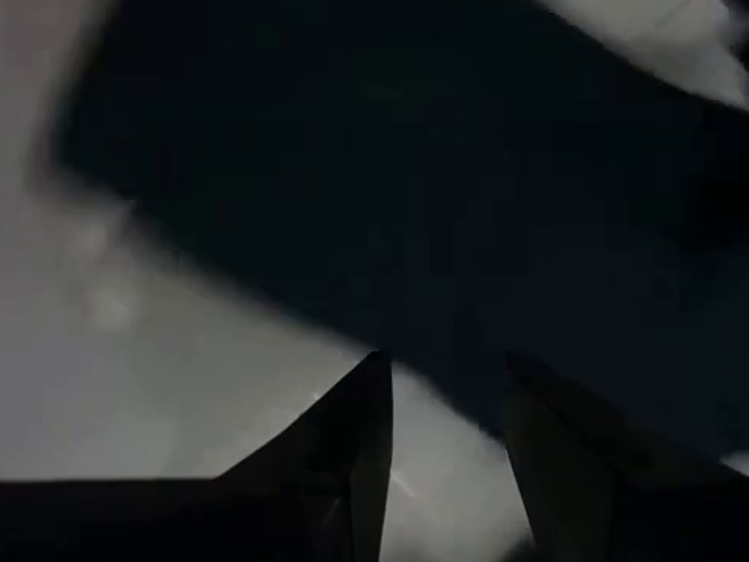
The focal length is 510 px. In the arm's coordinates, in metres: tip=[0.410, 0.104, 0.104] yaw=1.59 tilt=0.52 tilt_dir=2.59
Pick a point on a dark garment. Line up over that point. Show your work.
Dark garment: pixel (436, 203)
Going straight down, the gripper lands at: (361, 352)
Offset right in the picture ≈ 0.031 m
Offset up in the picture ≈ 0.063 m
Picture right, in the arm's axes = (cos(yaw), sin(yaw)) = (cos(1.59), sin(1.59)) = (-0.019, 1.000)
Picture up, in the arm's axes = (-sin(yaw), cos(yaw)) = (-1.000, -0.019)
Move = offset right · picture right + offset up · picture up = 0.031 · (-0.019, 1.000) + 0.063 · (-1.000, -0.019) = (-0.064, 0.030) m
New position = tip + move = (0.410, 0.104) + (-0.064, 0.030) = (0.346, 0.134) m
Length of the move = √((-0.064)² + 0.030²) = 0.071 m
Lined up before the move (within 0.02 m)? 0.071 ≥ 0.02, so no
